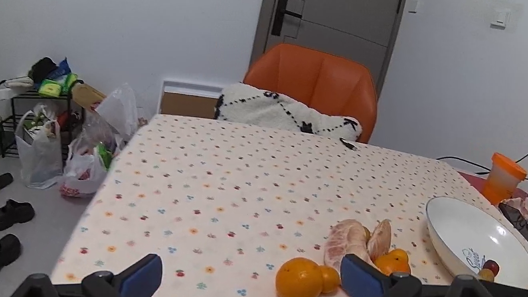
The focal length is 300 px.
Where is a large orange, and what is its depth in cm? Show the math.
Position in the image: (299, 278)
Edge pixels: (275, 281), (322, 281)
Size in pixels = 322 − 275 = 47 px
Actual size ≈ 3.6 cm
Depth = focal length × actual size / size in pixels = 300 × 3.6 / 47 = 23.0 cm
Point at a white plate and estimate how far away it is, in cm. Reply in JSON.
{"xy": [465, 236], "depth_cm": 34.9}
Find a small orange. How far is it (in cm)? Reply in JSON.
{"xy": [330, 274], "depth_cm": 23.6}
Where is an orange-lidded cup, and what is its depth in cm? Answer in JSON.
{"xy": [505, 177], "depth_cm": 47.6}
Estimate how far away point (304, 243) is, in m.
0.29
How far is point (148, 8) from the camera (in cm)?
137.0
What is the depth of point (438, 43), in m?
1.19
